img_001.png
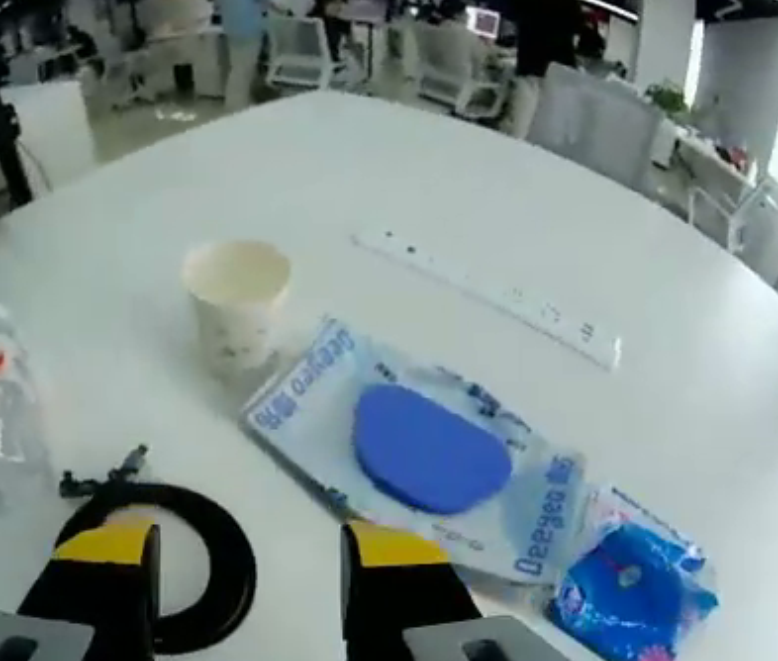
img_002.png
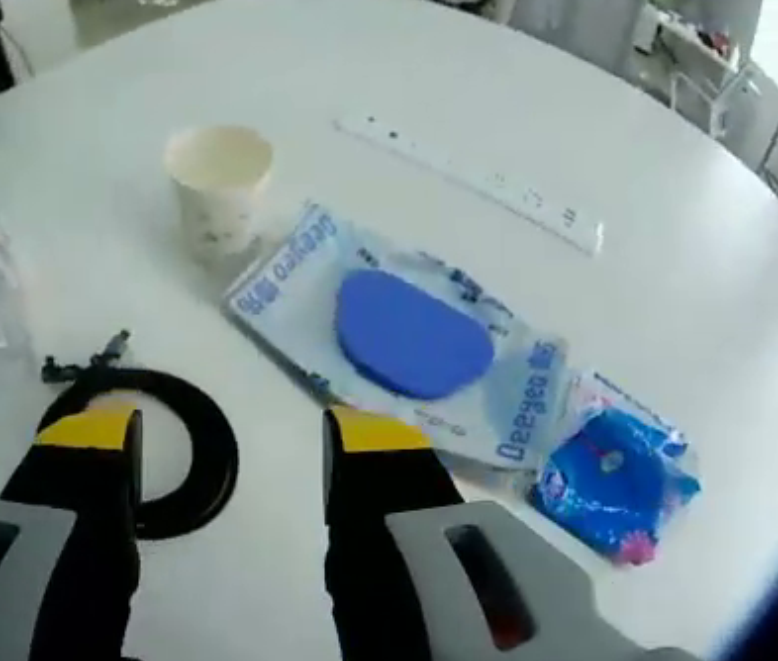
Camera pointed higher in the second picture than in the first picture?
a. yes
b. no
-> b
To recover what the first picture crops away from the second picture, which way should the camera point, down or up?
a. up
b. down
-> b
